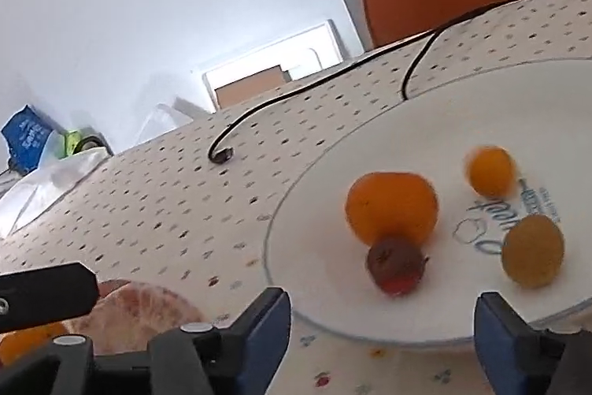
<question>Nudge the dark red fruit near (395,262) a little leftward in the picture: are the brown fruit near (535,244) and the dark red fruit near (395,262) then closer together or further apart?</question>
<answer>further apart</answer>
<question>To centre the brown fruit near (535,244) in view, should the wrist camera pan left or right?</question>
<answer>right</answer>
